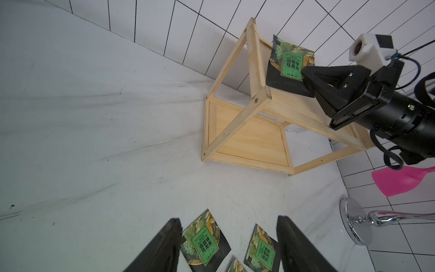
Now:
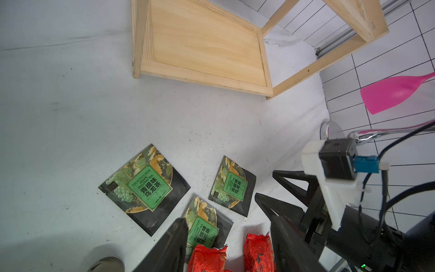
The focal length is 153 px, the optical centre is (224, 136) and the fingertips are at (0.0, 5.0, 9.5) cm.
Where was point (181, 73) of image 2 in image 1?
[231, 159]
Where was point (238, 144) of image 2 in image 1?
[266, 214]
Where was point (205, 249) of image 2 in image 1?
out of view
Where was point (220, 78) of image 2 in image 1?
[255, 162]
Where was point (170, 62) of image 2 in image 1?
[224, 151]
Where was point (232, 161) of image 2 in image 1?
[262, 229]
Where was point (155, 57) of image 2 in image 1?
[216, 149]
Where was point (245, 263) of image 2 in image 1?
out of view
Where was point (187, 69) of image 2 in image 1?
[234, 156]
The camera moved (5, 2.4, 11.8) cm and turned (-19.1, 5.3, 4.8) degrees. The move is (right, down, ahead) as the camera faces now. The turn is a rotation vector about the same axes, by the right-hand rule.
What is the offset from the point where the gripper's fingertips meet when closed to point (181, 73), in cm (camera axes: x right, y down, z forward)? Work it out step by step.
Match in image 1: (231, 159)
Lens distortion: small
Corrected for the turn = (231, 159) rotated by (19.1, -5.3, -4.8) degrees = (216, 107)
Parallax in x = 216 - 181 = 35 px
Pixels from centre = 216 - 224 = -8 px
Depth = (focal length · move right - pixels from centre · move ahead) / parallax = (153 · 5 - (-8) · 11.8) / 35 = (765 - (-94.4)) / 35 = 859.4 / 35 = 24.6 cm
Right of the camera ≈ -6.8 cm
Down from the camera ≈ -9.5 cm
From the fingertips = (right, down, depth) - fingertips = (-6.8, -9.5, 24.6) - (0.0, 5.0, 9.5) = (-6.8, -14.5, 15.1) cm
Is that point where the fingertips would close? no
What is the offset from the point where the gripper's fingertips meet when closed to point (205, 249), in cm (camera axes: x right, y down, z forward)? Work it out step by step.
Match in image 1: out of view, so can't triangulate
Depth ≈ 22.3 cm
Right of the camera ≈ -2.8 cm
Down from the camera ≈ 15.4 cm
From the fingertips = (right, down, depth) - fingertips = (-2.8, 15.4, 22.3) - (0.0, 5.0, 9.5) = (-2.8, 10.4, 12.8) cm
Is that point where the fingertips would close? no
